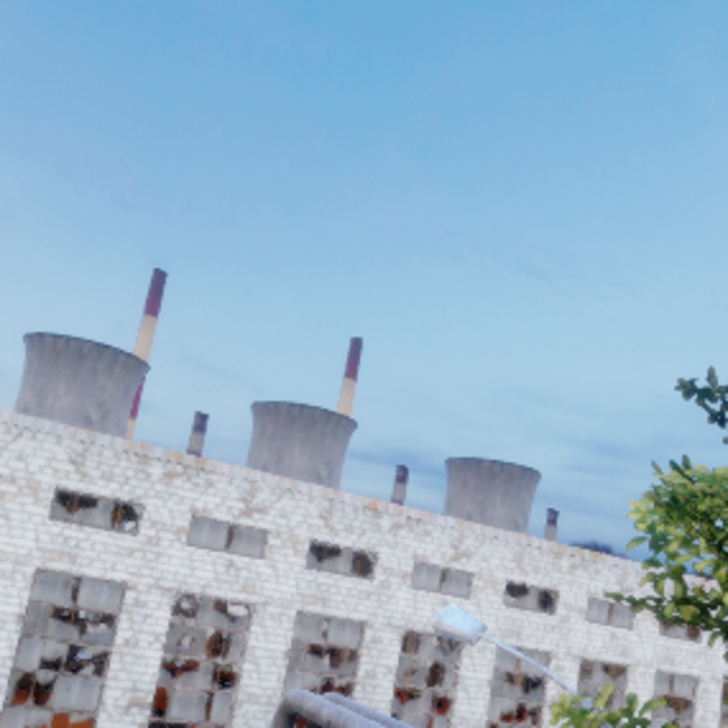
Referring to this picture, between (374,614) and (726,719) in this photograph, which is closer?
(374,614)

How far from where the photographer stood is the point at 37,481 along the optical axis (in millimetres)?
24521

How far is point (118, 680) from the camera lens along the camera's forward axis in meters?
24.7

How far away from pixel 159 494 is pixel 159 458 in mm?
1204

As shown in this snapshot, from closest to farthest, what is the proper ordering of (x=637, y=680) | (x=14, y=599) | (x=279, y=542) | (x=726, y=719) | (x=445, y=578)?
(x=14, y=599), (x=279, y=542), (x=637, y=680), (x=726, y=719), (x=445, y=578)

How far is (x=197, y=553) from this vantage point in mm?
26656

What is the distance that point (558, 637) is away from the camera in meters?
33.7

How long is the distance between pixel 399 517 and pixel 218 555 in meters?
7.35

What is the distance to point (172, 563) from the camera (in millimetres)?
26174

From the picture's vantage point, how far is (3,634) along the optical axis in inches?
918

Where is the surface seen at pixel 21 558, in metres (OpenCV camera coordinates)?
(-10.44, 6.06, 23.92)

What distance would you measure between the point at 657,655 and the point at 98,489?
2586cm

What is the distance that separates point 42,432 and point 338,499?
10.5 meters

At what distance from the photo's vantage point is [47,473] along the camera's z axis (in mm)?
24709

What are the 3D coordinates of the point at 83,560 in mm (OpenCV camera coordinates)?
(-8855, 6341, 24794)

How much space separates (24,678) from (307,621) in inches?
1428

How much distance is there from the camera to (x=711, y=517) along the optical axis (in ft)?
18.8

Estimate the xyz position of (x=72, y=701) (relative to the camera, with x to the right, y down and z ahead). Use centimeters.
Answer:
(-1016, 1190, 2705)

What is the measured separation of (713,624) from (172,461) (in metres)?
22.0

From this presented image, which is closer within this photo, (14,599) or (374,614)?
(14,599)

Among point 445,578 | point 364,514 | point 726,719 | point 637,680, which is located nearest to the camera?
point 364,514

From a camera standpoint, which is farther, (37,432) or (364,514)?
(364,514)

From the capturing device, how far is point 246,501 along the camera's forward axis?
27.8 m
